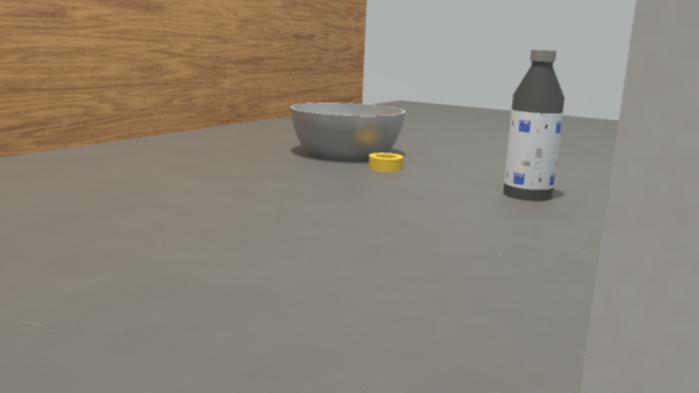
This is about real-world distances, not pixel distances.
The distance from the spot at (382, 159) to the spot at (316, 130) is 0.120 metres.
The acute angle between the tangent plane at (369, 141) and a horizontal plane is 68 deg.
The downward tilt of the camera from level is 14 deg.
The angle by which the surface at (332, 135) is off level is 72 deg.
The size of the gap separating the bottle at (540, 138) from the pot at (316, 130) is 0.217 metres.
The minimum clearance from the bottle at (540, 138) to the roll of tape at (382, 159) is 0.168 metres.
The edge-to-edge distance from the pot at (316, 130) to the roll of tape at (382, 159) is 0.019 metres.
